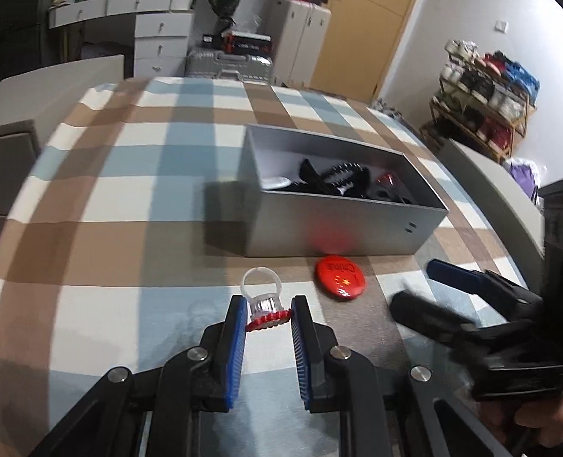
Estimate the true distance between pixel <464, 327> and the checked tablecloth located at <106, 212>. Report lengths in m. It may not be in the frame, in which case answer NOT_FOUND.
0.263 meters.
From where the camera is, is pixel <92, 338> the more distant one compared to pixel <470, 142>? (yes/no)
No.
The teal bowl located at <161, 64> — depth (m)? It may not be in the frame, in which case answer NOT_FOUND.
NOT_FOUND
